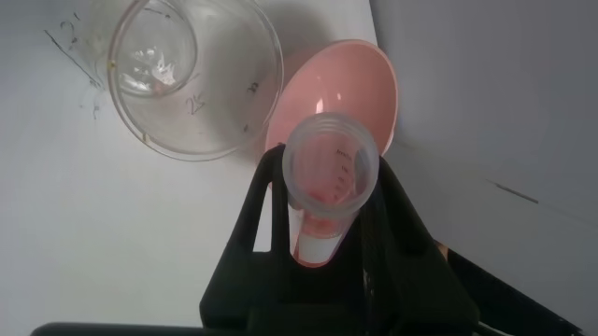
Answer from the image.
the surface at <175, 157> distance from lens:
25 centimeters.
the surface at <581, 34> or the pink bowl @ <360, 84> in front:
The surface at <581, 34>.
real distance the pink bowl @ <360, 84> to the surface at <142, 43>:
18 centimeters.
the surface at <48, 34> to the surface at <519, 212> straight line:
48 centimeters.
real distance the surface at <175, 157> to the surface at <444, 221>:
47 centimeters.
